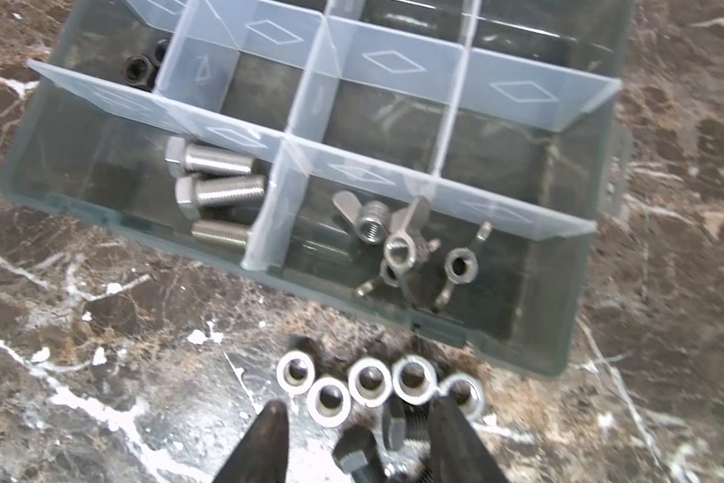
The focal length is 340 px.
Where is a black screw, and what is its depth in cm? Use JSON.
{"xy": [354, 451], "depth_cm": 17.2}
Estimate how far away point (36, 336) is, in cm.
21.6
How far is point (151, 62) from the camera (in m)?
0.234
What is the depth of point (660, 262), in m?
0.198
